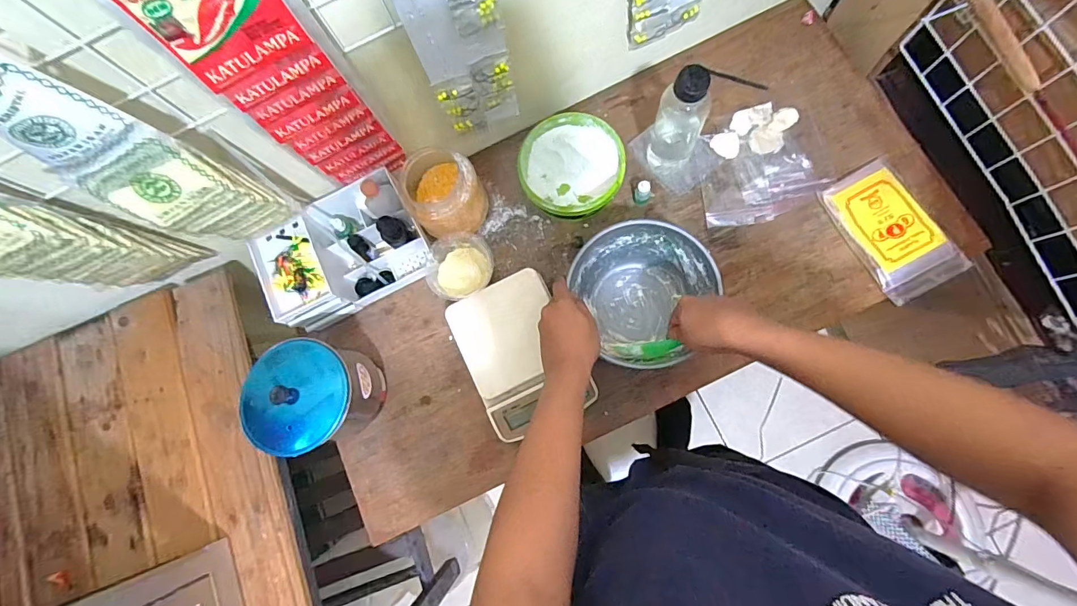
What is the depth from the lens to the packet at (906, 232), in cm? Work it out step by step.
Edges: (855, 172), (935, 287)
Physical size parallel to the image plane ≈ 20.4 cm
Apparent size = sqrt((935 - 855)^2 + (287 - 172)^2) = 140 px
Focal length ≈ 450 px
Distance = focal length * physical size / apparent size = 450 * 20.4 / 140 = 65.6 cm
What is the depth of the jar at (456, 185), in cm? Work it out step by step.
Edges: (401, 195), (488, 195)
Physical size parallel to the image plane ≈ 13.0 cm
Apparent size = 488 - 401 = 87 px
Distance = focal length * physical size / apparent size = 450 * 13.0 / 87 = 67.2 cm
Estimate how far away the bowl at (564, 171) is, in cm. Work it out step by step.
Edges: (517, 164), (626, 164)
Physical size parallel to the image plane ≈ 17.0 cm
Apparent size = 626 - 517 = 109 px
Distance = focal length * physical size / apparent size = 450 * 17.0 / 109 = 70.2 cm
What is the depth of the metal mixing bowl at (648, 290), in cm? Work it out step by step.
Edges: (567, 286), (723, 287)
Physical size parallel to the image plane ≈ 21.9 cm
Apparent size = sqrt((723 - 567)^2 + (287 - 286)^2) = 156 px
Distance = focal length * physical size / apparent size = 450 * 21.9 / 156 = 63.2 cm
